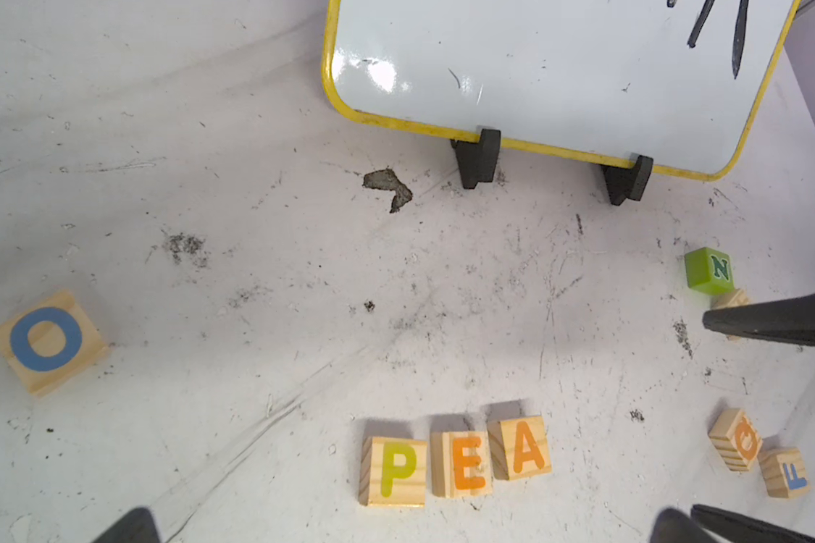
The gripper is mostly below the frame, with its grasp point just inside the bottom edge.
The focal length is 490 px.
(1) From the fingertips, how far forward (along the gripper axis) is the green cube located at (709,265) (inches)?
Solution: 11.1
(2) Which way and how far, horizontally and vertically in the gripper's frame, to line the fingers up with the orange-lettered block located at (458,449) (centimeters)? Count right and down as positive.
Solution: +2.5, +11.1
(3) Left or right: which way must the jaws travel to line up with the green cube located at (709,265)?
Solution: right
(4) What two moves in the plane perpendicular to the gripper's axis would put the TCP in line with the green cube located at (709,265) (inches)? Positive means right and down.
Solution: +9.4, +3.5
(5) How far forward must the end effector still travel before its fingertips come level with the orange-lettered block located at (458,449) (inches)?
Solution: 4.9
